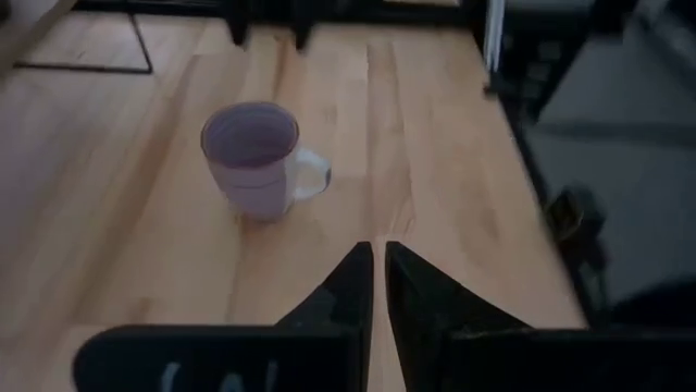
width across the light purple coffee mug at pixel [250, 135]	87 mm
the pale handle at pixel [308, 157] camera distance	325 mm
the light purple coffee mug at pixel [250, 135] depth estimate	350 mm
